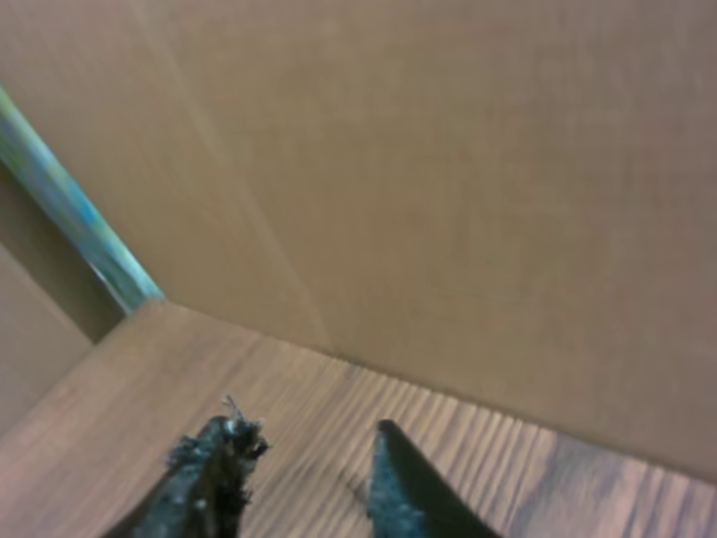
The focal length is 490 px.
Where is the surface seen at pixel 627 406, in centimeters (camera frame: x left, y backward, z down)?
(-10.5, -20.2, 5.4)

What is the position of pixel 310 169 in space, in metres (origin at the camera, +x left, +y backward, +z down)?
(0.020, -0.203, -0.042)

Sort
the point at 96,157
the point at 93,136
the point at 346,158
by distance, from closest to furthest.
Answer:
the point at 346,158 → the point at 93,136 → the point at 96,157

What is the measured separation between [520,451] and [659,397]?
0.243ft

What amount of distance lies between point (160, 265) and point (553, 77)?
1.129 feet

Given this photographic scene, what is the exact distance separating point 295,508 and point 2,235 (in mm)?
321

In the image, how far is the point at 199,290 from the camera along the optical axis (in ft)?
1.25

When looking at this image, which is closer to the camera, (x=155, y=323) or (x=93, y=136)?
(x=93, y=136)

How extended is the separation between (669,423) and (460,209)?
0.380 feet

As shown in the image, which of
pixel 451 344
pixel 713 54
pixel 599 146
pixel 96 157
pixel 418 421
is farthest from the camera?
pixel 96 157

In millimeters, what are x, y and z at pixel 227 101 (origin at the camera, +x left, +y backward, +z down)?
(55, -200, -71)

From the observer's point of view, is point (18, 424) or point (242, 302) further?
point (18, 424)

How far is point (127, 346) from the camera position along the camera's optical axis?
41.8 cm

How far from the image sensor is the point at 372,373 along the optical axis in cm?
30.5

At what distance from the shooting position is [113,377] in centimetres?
39.0

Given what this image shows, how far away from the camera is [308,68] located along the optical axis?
0.17 m

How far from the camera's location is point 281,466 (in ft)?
0.90

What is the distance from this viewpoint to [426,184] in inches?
6.89

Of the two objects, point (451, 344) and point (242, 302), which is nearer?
point (451, 344)

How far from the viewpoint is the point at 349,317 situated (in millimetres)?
276

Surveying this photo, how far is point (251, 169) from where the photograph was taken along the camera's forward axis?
0.740ft

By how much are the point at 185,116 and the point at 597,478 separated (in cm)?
24.8

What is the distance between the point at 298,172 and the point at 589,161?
114 mm
